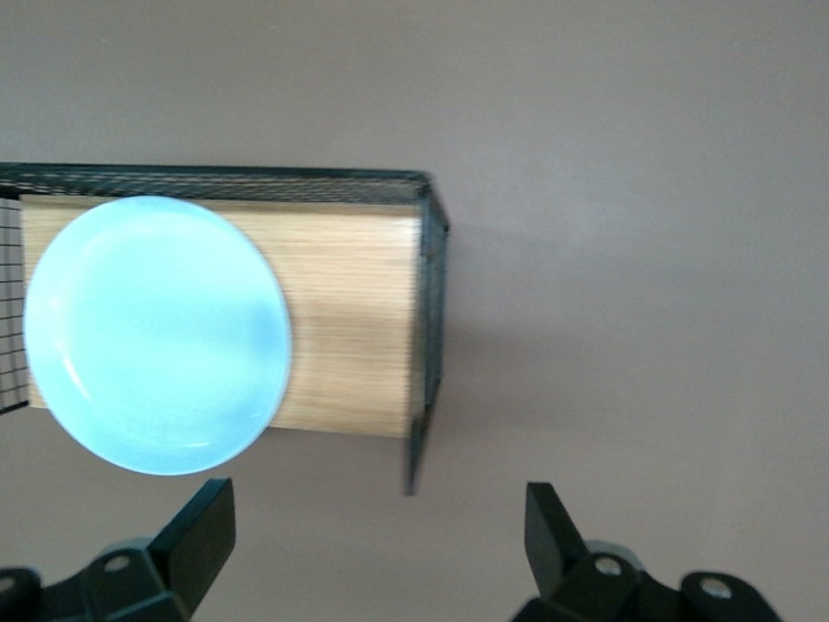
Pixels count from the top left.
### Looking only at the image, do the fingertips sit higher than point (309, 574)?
Yes.

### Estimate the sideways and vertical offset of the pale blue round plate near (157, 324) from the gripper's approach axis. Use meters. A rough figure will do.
Move the gripper 0.17 m left and 0.03 m up.

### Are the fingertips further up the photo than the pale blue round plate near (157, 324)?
No.

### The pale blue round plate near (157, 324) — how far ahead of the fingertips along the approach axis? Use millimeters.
Around 186 mm to go.

